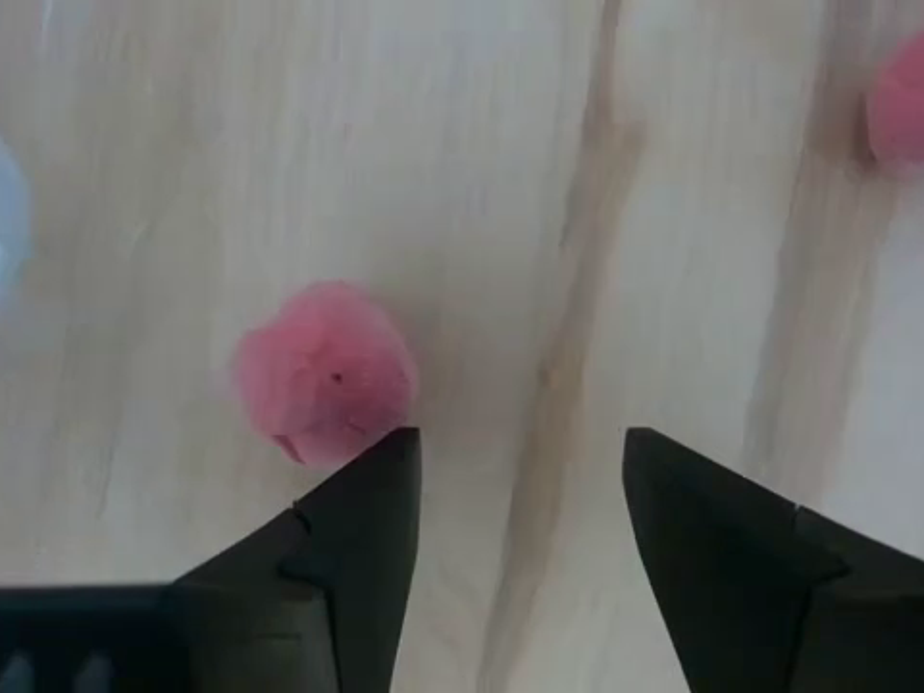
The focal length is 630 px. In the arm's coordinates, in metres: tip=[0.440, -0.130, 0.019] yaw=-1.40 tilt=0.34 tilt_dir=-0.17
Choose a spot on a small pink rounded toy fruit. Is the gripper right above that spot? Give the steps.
Small pink rounded toy fruit: at (326, 376)
Going straight down, the gripper lands at: (508, 441)
Offset right in the picture ~ -0.036 m
Offset up in the picture ~ 0.015 m
Picture right, in the arm's axes = (cos(yaw), sin(yaw)) = (cos(-1.40), sin(-1.40)) = (0.170, -0.985)
Picture up, in the arm's axes = (-sin(yaw), cos(yaw)) = (0.985, 0.170)
Move = offset right * picture right + offset up * picture up = -0.036 * (0.170, -0.985) + 0.015 * (0.985, 0.170) = (0.009, 0.038) m
Goal = tip + move = (0.440, -0.130) + (0.009, 0.038) = (0.449, -0.092) m
Distance to move = sqrt(0.009**2 + 0.038**2) = 0.039 m
Lined up (within 0.02 m)? 0.039 >= 0.02, so no
